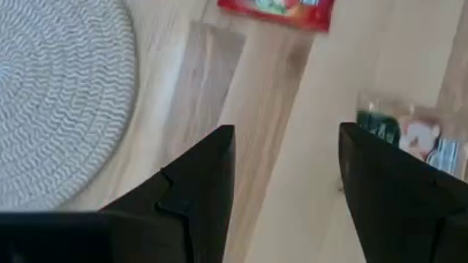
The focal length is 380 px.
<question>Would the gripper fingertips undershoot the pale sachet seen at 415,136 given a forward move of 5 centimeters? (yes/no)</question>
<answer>yes</answer>
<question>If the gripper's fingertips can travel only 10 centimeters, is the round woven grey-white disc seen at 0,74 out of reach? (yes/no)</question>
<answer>yes</answer>
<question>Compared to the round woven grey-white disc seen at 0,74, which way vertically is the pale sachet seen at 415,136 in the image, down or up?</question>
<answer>down</answer>
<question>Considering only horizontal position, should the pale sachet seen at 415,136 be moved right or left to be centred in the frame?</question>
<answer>left</answer>
